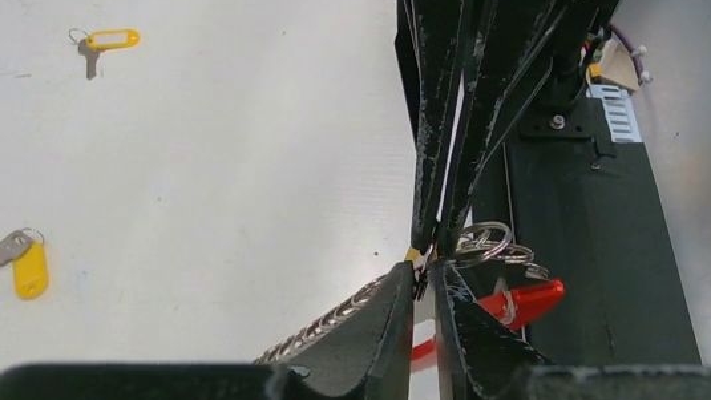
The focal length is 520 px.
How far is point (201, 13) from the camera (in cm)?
53.2
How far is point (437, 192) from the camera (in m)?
0.14
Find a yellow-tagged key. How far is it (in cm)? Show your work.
Position in the image: (31, 266)
Edges: (14, 272), (47, 268)
Size in pixels = √((47 − 14)² + (272 − 268)²) = 33 px
True size ≈ 2.3 cm
Distance = focal length × true size ÷ size in pixels = 520 × 2.3 ÷ 33 = 36.2 cm
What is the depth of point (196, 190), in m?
0.43
